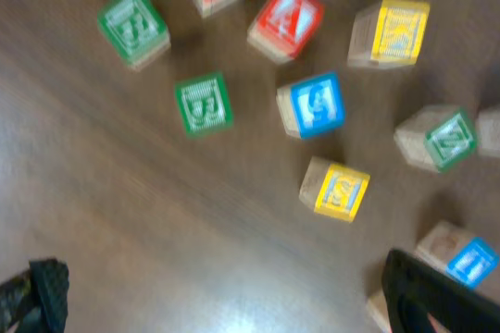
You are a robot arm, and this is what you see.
Question: does the gripper need to shift right to line up with the wooden cube seen at [434, 137]
(yes/no)
Answer: yes

Question: How far does the block seen at [389, 24] sit from the gripper fingertips (inches)? Don't use digits.
Answer: seven inches

Question: If the gripper moves 2 inches in the direction it points, is it still short of the wooden cube seen at [434, 137], or not? (yes/no)
Answer: yes

